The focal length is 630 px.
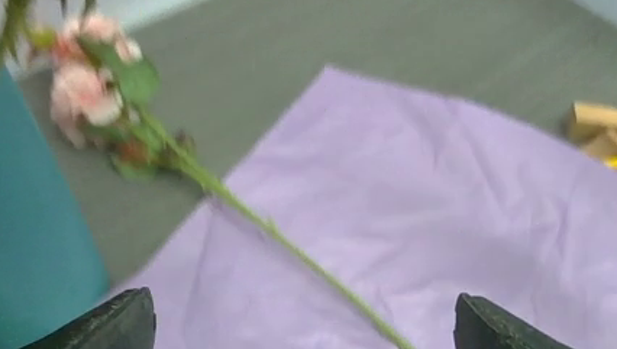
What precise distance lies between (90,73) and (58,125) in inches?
2.09

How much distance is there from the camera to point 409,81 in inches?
25.25

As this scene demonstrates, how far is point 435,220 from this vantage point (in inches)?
20.46

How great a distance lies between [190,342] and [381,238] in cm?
17.5

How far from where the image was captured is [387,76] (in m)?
0.643

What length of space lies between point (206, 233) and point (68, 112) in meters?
0.156

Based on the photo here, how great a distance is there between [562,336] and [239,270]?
0.811 feet

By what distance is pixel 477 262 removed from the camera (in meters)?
0.492

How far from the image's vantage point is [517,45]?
2.285 feet

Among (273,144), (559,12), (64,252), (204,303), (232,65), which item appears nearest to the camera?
(64,252)

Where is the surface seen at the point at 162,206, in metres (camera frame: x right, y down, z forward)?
(-0.119, 0.027, 0.515)

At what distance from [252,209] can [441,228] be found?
156mm

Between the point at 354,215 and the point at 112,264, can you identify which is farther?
the point at 354,215

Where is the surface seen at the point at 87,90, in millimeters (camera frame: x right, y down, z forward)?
(-184, -69, 528)

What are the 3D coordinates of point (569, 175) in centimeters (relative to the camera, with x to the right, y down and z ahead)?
(22.5, 0.2, 53.6)

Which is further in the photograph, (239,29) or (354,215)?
(239,29)

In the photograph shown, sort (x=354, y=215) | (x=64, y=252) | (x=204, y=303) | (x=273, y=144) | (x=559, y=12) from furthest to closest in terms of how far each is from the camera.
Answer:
1. (x=559, y=12)
2. (x=273, y=144)
3. (x=354, y=215)
4. (x=204, y=303)
5. (x=64, y=252)

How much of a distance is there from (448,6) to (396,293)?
395 mm

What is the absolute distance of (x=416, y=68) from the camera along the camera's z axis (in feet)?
2.153

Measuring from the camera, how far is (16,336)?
1.275ft

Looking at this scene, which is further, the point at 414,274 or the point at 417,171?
the point at 417,171

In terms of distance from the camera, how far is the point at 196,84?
61.2 cm

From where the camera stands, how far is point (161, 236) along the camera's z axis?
1.628 ft
